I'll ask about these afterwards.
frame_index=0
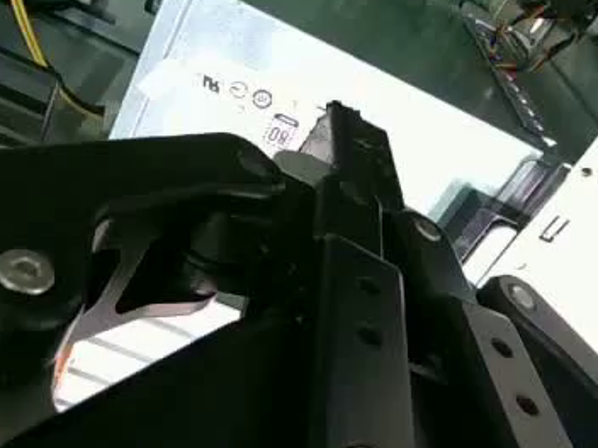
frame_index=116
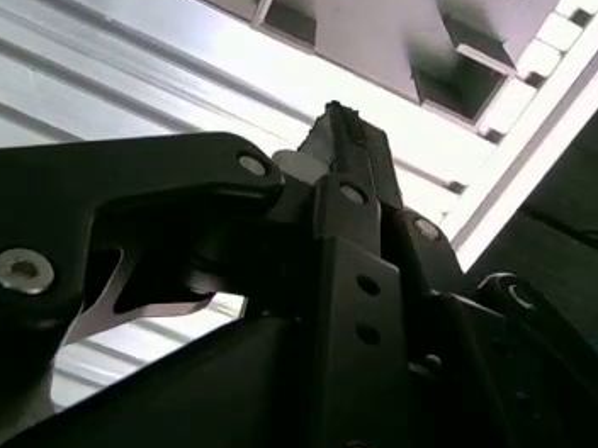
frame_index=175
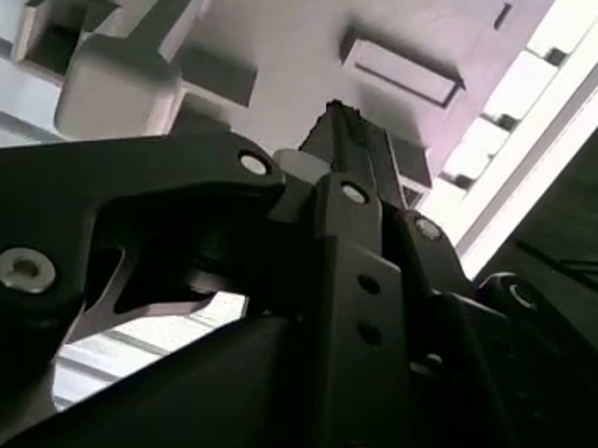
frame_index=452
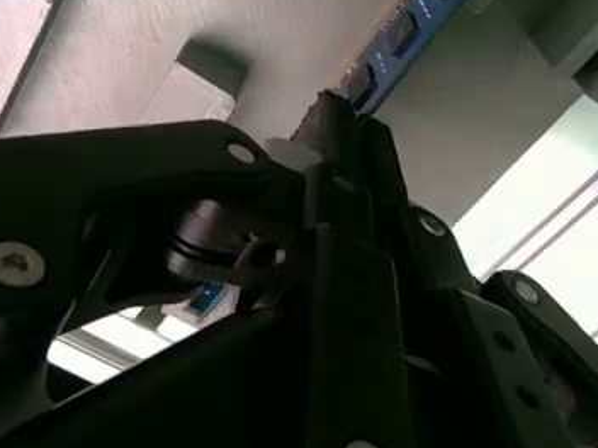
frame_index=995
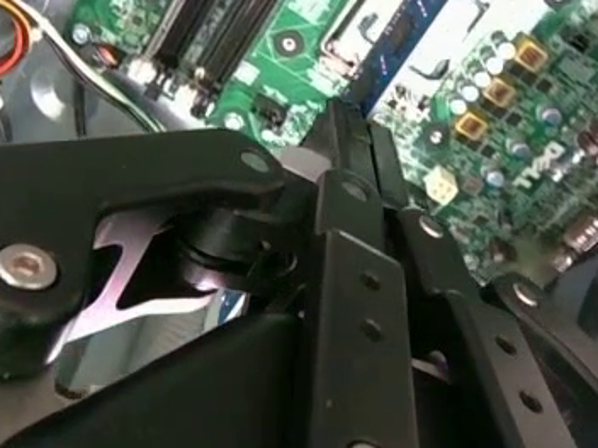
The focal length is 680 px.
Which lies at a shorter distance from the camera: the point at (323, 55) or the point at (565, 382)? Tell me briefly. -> The point at (565, 382), by the look of it.
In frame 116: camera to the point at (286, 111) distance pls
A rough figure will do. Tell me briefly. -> Approximately 39 centimeters.
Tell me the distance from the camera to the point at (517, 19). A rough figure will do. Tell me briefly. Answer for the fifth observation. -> Around 26 centimeters.
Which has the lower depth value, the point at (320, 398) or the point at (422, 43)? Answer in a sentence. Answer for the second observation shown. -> It's the point at (320, 398).
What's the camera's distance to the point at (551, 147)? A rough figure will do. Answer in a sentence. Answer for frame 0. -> The depth is 23 centimeters.
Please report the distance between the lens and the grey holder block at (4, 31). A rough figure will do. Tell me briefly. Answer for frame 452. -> Roughly 15 centimeters from the viewpoint.
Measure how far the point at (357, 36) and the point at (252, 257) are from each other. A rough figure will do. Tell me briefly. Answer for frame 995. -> About 17 centimeters apart.
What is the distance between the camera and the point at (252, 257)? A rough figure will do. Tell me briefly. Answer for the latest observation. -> About 12 centimeters from the camera.
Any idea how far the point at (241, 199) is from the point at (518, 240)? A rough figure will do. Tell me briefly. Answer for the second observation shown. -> Approximately 141 centimeters.
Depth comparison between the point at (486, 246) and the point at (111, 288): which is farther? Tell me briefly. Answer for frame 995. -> The point at (486, 246), I'd say.
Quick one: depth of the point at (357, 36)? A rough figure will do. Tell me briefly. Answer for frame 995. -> Depth: 26 centimeters.
